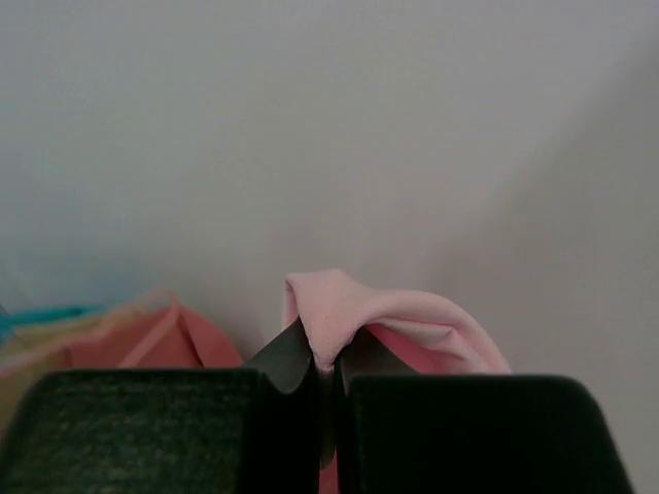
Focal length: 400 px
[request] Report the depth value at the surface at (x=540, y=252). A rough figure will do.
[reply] That's 34cm.
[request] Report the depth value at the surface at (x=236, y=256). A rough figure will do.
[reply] That's 45cm.
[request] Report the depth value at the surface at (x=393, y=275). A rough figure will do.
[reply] That's 40cm.
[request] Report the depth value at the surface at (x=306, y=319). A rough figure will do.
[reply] That's 11cm.
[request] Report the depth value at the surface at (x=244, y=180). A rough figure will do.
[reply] That's 39cm.
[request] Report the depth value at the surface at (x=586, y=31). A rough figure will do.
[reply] That's 26cm.
